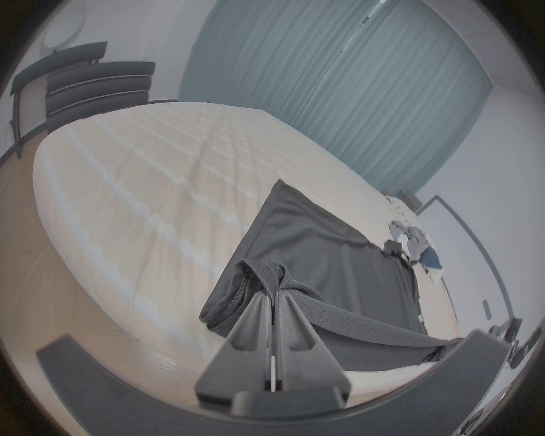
[request] Can you tell how far the spot at (350, 278) is from the camera, in centimetres? Answer in a sentence.
[reply] The spot at (350, 278) sits about 24.5 centimeters away.
[request] Say which is nearer to the lens: the spot at (302, 104) or the spot at (282, 185). Answer in a sentence.
[reply] The spot at (282, 185) is in front.
[request] What's the camera's distance to the spot at (296, 212), in centimetres? Answer in a sentence.
[reply] I'd say 29.3 centimeters.
[request] Who is nearer to the camera, the spot at (327, 270) or the spot at (181, 188)? Tell me briefly.
[reply] Should be the spot at (181, 188).
[request] What's the camera's distance to the spot at (230, 199), in centimetres? Tell me briefly.
[reply] Roughly 23.7 centimeters.
[request] Find the real distance, not the image one, between the spot at (282, 185) and the spot at (350, 278). Give it in centimetres. Tell me briefly.
[reply] ~24.0 centimeters
